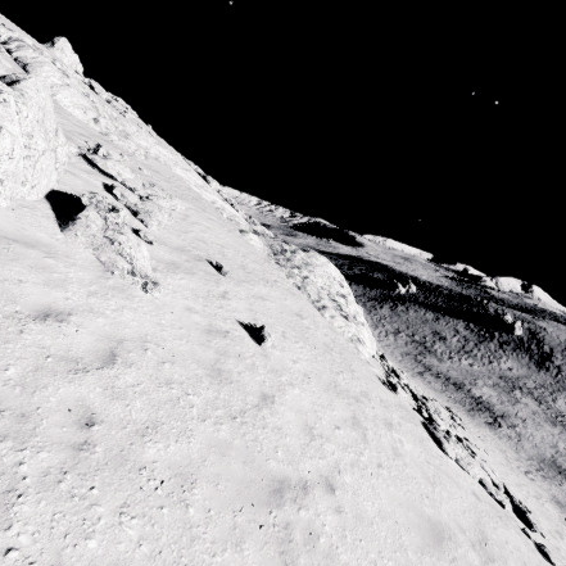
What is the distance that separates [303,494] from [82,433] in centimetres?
350

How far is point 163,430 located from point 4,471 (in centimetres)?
204

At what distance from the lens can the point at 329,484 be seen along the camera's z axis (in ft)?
23.9

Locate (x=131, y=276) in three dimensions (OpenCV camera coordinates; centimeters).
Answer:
(-323, -15, 892)

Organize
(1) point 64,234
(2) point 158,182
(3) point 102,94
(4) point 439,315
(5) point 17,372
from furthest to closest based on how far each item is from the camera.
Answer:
(4) point 439,315, (3) point 102,94, (2) point 158,182, (1) point 64,234, (5) point 17,372

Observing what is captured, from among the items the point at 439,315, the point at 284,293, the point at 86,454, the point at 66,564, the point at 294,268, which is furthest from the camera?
the point at 439,315

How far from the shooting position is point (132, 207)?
12.9 metres

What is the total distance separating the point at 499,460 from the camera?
2946cm

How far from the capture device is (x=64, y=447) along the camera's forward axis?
4705 mm

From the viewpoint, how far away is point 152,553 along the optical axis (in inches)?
169

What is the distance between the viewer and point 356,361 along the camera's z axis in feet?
53.2

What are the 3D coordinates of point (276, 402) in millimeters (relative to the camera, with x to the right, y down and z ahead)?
(-119, 2477, 8635)

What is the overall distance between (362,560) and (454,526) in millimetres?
4148

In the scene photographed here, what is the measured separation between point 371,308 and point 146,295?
6912cm

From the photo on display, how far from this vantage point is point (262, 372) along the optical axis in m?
9.40

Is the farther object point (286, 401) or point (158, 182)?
point (158, 182)

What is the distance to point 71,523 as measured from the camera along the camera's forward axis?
160 inches

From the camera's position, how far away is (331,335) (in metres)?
16.7

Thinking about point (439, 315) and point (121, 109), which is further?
point (439, 315)

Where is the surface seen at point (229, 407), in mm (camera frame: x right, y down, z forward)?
(-937, 2188, 7345)

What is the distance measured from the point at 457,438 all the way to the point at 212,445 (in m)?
18.5

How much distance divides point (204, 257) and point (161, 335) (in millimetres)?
6174

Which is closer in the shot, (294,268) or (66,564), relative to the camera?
(66,564)
